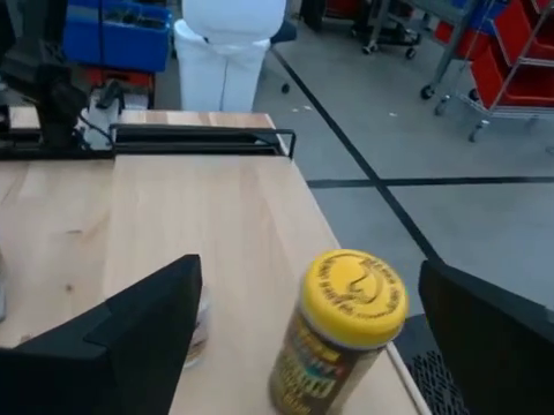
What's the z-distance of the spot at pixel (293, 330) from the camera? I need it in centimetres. ~18.6 cm
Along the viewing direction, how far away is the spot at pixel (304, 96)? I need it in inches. ~112.0 in
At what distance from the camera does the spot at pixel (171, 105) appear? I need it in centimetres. ~209.8 cm
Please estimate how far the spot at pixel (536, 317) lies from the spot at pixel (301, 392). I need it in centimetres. ~15.2 cm
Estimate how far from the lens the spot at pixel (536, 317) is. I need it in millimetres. ~70 mm
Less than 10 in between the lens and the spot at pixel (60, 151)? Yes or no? no
